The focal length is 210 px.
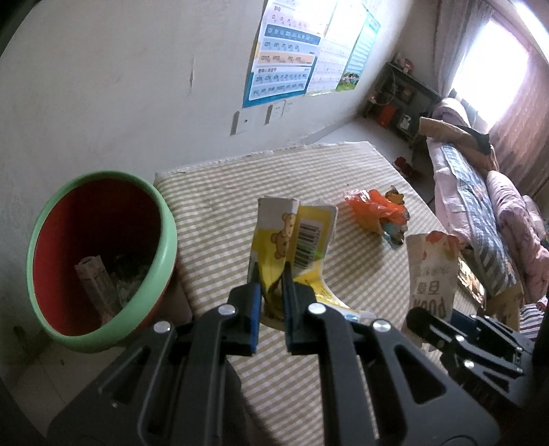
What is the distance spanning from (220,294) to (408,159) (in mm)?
2126

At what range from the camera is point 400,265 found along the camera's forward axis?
0.30 metres

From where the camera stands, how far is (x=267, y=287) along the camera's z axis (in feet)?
0.34

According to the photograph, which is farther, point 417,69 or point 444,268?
point 417,69

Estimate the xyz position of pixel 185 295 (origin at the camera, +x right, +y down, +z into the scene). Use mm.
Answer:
(-97, 88, 207)

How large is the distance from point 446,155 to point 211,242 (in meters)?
1.25

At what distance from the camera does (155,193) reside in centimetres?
23.2

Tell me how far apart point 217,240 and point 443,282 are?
0.787 feet

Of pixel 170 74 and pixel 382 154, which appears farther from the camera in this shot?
pixel 382 154

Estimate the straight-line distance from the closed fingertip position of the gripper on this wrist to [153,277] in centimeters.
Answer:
11.6

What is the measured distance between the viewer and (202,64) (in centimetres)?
37.6

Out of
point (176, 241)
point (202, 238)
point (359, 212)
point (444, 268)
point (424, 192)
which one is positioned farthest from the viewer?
point (424, 192)

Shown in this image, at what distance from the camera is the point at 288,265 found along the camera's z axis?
0.11 m

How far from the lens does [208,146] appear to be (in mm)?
604

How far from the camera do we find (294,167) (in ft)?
1.24

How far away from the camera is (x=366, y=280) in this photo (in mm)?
267

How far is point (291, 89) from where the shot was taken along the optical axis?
0.74 m

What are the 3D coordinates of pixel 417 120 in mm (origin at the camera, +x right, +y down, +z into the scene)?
(1631, -1084, 1807)

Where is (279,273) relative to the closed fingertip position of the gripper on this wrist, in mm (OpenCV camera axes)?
(3, -6, -25)

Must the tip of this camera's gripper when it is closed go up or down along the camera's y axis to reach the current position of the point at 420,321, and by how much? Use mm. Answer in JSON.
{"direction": "down", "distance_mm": 38}

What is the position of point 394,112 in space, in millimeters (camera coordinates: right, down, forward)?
(1373, -1174, 1892)

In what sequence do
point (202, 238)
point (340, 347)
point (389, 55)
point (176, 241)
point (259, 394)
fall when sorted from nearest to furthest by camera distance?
point (340, 347) → point (259, 394) → point (176, 241) → point (202, 238) → point (389, 55)

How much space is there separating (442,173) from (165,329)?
3.415 ft

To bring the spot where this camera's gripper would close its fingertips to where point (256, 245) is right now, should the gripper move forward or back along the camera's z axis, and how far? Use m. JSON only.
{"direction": "back", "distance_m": 0.025}

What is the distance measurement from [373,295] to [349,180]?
0.760ft

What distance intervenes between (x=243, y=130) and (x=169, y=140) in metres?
0.30

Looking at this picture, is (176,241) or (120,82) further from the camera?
(120,82)
